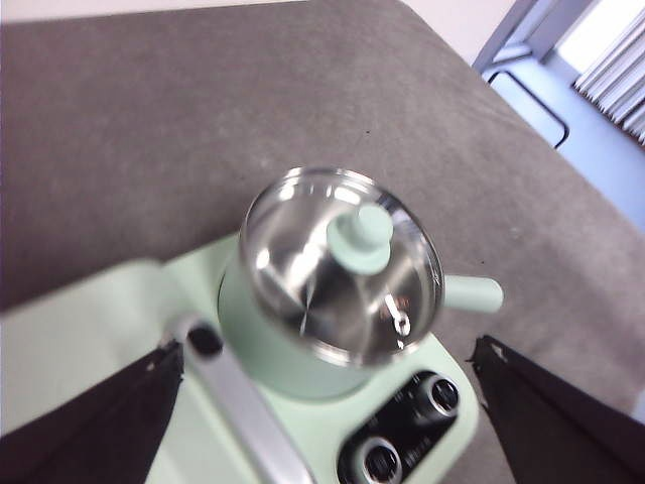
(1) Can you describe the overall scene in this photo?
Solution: A pale green kitchen appliance with a small pot sits on a brownish-grey surface. The pot has a shiny metal lid with a pale green knob, and there are two control knobs on a black panel beside it. Dark gripper fingers show at the lower left and lower right.
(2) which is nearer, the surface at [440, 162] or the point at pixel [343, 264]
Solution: Looking at the surface at [440, 162] and the point at pixel [343, 264], what sits nearer the lens is the point at pixel [343, 264].
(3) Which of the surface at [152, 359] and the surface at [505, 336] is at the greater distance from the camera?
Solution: For the surface at [152, 359] versus the surface at [505, 336], the deeper object is the surface at [505, 336].
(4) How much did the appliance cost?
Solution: Can't tell from the photo
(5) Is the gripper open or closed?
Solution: Open
